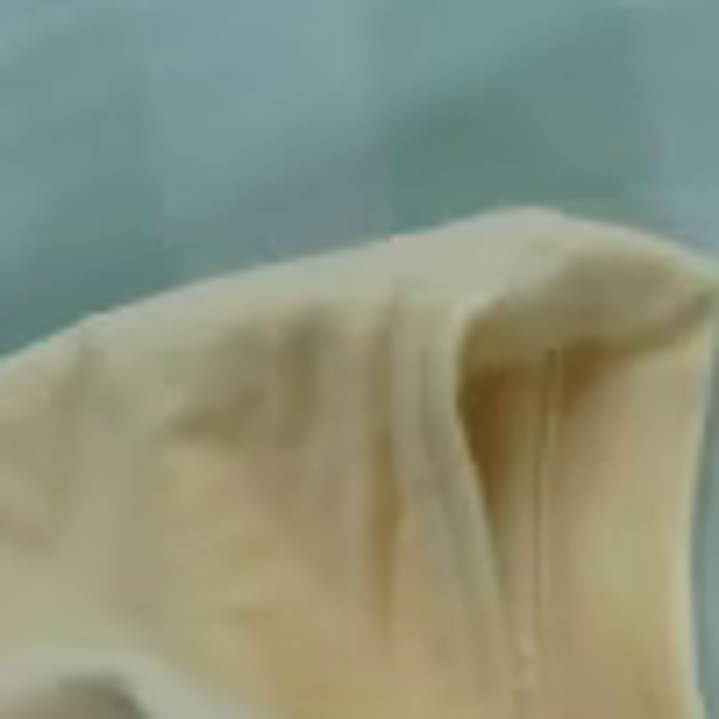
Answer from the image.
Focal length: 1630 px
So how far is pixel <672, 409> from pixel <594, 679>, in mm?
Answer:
38
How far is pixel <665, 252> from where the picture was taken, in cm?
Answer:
22.4
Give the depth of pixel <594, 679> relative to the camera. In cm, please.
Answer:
22.0
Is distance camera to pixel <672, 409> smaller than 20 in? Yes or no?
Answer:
Yes.
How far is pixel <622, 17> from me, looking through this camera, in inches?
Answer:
9.1
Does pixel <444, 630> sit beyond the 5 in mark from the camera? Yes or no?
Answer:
Yes.
